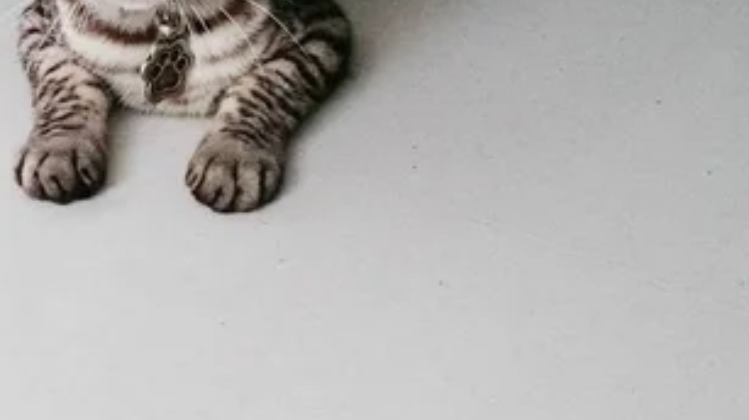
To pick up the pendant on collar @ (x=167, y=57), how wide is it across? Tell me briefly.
The pendant on collar @ (x=167, y=57): about 1.8cm.
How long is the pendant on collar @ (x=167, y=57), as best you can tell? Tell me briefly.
About 3.9cm, I think.
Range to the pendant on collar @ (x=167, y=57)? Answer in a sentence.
The pendant on collar @ (x=167, y=57) sits about 112.2cm away.
